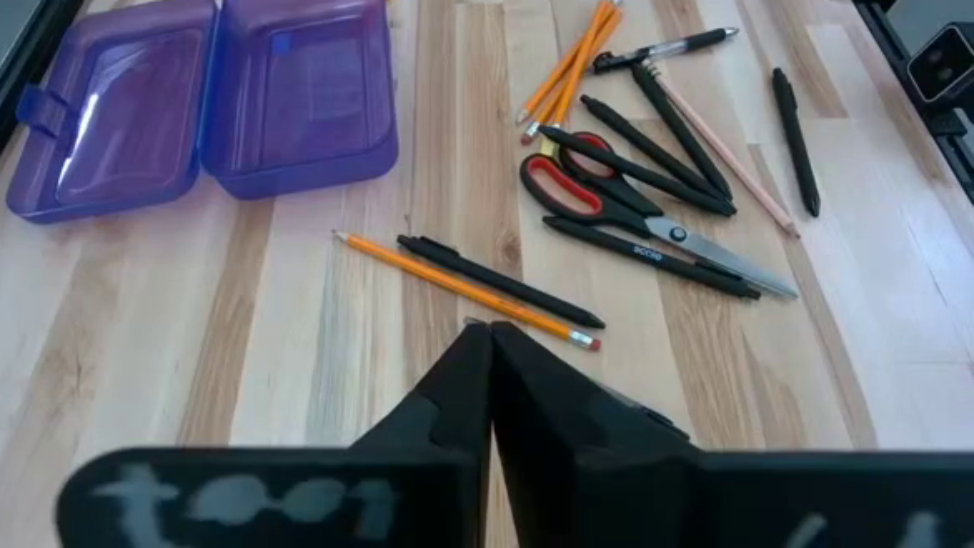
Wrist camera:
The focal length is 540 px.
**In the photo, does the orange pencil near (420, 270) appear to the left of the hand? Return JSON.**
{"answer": true}

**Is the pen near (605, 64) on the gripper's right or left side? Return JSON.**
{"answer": "right"}

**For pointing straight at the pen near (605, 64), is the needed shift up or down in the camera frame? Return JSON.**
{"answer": "up"}

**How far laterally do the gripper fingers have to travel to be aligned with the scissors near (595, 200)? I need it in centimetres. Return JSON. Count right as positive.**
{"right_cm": 9.4}

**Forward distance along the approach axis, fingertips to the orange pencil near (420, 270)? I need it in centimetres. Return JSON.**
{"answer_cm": 23.0}

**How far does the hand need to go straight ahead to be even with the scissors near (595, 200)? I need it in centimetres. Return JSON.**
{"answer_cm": 27.1}

